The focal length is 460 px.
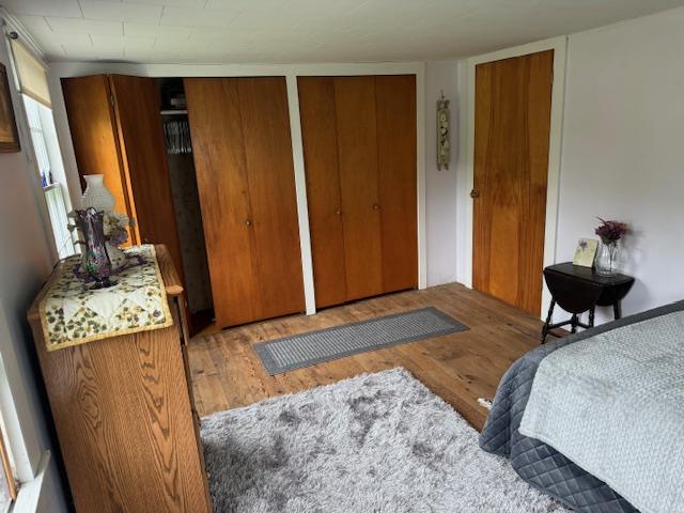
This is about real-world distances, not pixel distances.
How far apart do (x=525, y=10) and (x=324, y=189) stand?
6.62 feet

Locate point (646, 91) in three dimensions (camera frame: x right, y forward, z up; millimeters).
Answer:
(1728, 2637, 938)

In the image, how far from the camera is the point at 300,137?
366 centimetres

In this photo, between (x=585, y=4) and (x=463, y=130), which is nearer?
(x=585, y=4)

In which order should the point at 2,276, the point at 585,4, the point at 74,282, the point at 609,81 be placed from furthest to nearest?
the point at 609,81
the point at 585,4
the point at 74,282
the point at 2,276

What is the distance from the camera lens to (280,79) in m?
3.53

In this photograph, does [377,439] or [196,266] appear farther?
[196,266]

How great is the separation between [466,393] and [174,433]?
1.68 metres

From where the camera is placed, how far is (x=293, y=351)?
3322 millimetres

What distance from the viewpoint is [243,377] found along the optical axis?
2.99 m

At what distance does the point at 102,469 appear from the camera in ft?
5.08

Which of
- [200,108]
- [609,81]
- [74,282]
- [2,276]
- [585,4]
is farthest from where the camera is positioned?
[200,108]

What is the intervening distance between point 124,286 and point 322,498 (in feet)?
3.86

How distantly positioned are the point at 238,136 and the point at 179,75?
1.87ft

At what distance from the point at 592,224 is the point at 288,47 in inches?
90.1

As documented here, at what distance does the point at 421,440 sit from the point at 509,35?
97.1 inches

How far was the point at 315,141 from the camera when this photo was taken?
147 inches

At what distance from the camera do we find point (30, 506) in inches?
48.3

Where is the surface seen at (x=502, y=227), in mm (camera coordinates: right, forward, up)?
(1345, 3881, 246)

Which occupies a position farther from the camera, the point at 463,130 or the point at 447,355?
the point at 463,130

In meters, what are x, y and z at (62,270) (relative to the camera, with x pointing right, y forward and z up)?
(-1.10, 1.82, -0.06)

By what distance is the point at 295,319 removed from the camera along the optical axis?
3.93 m

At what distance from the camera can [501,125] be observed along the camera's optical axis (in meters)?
3.70
